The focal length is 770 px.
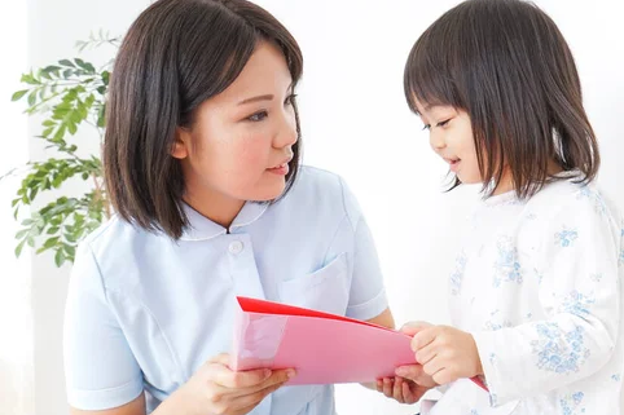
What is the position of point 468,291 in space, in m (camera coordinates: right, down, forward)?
(0.25, 0.13, 1.22)

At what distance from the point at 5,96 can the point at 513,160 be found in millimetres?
1813

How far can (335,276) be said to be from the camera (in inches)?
48.6

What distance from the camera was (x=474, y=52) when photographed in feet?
3.80

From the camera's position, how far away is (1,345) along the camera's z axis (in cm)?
248

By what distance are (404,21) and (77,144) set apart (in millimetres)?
1352

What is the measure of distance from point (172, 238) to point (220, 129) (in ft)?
0.63

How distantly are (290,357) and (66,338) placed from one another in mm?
375

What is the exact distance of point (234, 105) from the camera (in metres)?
1.03

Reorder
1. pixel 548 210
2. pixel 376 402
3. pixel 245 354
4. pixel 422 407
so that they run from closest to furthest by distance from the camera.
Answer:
1. pixel 245 354
2. pixel 548 210
3. pixel 422 407
4. pixel 376 402

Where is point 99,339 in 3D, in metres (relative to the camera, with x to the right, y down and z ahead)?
(-0.31, 0.19, 1.11)

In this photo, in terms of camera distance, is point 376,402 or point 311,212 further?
point 376,402

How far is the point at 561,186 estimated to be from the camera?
1.11 metres

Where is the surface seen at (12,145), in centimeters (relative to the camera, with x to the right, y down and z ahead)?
(-95, -20, 244)

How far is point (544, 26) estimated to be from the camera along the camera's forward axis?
46.0 inches

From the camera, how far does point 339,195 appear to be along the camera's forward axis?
128 centimetres

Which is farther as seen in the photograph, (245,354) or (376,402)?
(376,402)

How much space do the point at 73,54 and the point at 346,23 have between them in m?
1.07

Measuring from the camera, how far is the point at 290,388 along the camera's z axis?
121cm

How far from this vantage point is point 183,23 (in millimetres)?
1012

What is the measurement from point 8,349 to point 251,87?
5.97 ft

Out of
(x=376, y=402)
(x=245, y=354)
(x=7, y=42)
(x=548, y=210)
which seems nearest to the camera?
(x=245, y=354)
